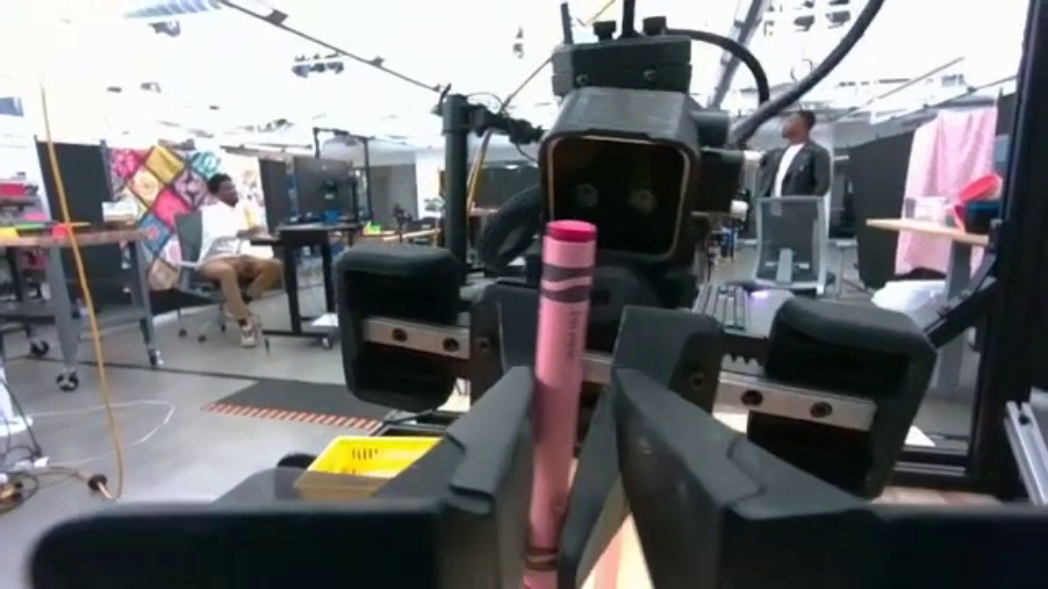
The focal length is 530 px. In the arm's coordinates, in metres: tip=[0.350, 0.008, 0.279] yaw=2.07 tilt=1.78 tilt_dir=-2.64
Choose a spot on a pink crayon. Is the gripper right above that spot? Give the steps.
Pink crayon: pixel (569, 244)
Spot straight below the gripper: (575, 506)
Offset right in the picture ≈ -0.003 m
Offset up in the picture ≈ -0.011 m (as if seen from straight overhead; perspective puts the point's pixel above the landing spot)
Picture right, in the arm's axes = (cos(yaw), sin(yaw)) = (cos(2.07), sin(2.07)) = (-0.479, 0.878)
Picture up, in the arm's axes = (-sin(yaw), cos(yaw)) = (-0.878, -0.479)
Move = offset right × picture right + offset up × picture up = -0.003 × (-0.479, 0.878) + (-0.011) × (-0.878, -0.479) = (0.011, 0.003) m
Target = tip + move = (0.350, 0.008) + (0.011, 0.003) = (0.361, 0.011) m
Distance to move = √(0.011² + 0.003²) = 0.011 m
Lined up (within 0.02 m)? 0.011 < 0.02, so yes
